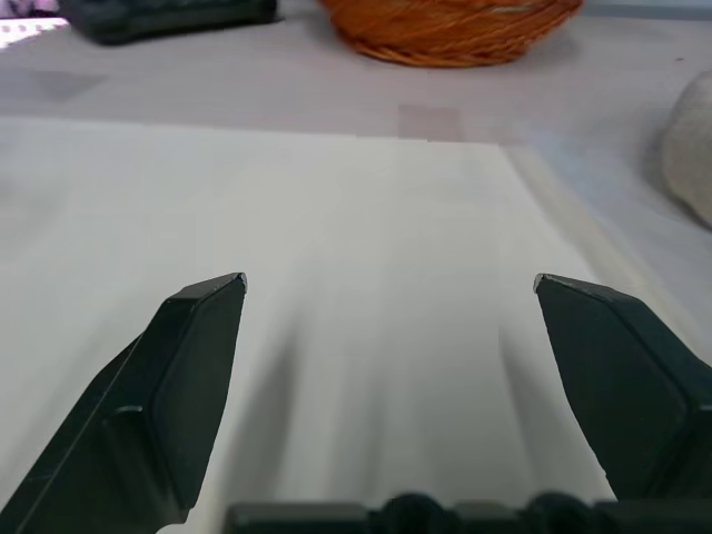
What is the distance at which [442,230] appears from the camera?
0.623 ft

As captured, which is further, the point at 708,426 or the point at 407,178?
the point at 407,178

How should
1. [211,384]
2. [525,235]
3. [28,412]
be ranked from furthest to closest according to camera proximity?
1. [525,235]
2. [28,412]
3. [211,384]

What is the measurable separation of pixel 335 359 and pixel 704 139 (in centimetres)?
19.2

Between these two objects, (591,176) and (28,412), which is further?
(591,176)

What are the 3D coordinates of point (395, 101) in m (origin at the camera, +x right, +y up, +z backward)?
(0.027, 0.117, -0.306)

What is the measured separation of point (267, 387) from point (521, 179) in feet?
0.548

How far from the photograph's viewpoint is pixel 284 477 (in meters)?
0.109

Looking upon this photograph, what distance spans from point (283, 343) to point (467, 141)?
177 millimetres

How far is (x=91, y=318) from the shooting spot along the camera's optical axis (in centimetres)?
14.9

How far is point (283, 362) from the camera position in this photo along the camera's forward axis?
0.137 metres

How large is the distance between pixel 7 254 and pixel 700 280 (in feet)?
0.896

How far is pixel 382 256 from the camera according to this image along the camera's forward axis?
17.6 centimetres

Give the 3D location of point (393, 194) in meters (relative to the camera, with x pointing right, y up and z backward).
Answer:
(0.018, 0.036, -0.213)

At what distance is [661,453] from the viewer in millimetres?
64

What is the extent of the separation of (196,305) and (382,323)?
0.266 feet

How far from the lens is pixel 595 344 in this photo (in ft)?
0.264

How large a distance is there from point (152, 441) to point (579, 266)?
163 millimetres

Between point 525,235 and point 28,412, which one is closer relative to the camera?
point 28,412

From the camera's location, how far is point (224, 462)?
0.368 ft

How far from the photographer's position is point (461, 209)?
0.203 meters

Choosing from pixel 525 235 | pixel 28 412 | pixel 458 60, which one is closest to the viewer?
pixel 28 412

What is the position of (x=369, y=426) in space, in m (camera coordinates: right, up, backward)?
(0.004, -0.043, -0.119)
